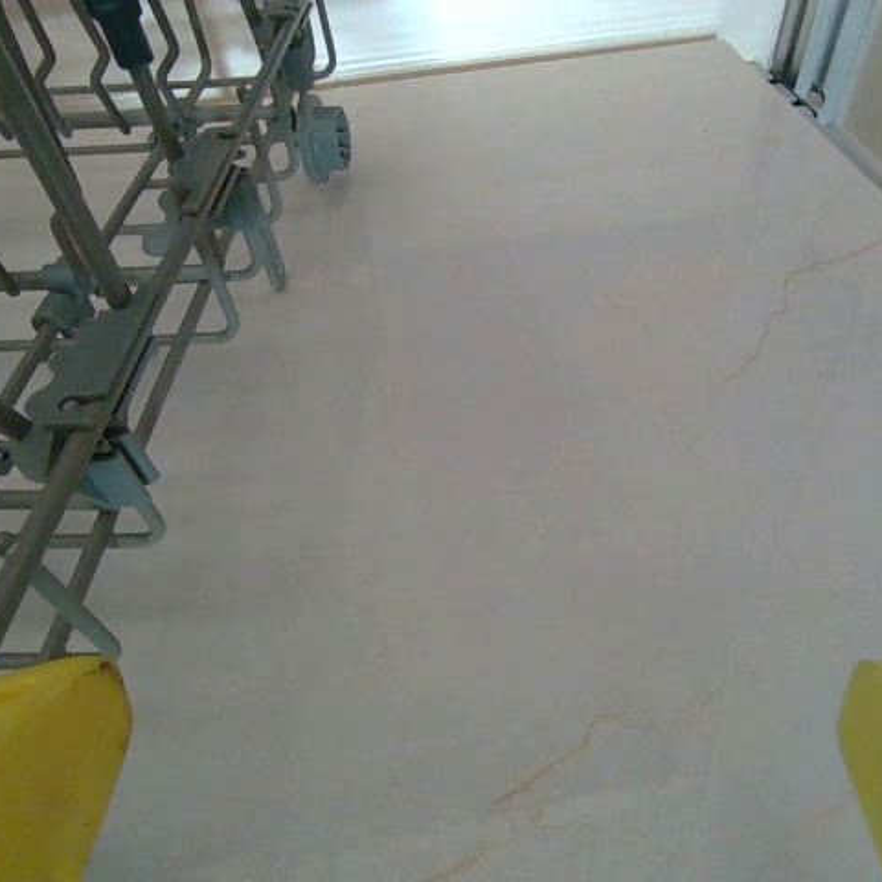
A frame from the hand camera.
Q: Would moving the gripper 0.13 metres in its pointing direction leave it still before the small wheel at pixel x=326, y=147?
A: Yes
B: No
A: A
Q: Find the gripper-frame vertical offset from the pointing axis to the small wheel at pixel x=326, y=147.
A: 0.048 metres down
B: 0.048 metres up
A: B
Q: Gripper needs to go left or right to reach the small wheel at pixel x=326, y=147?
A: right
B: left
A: B
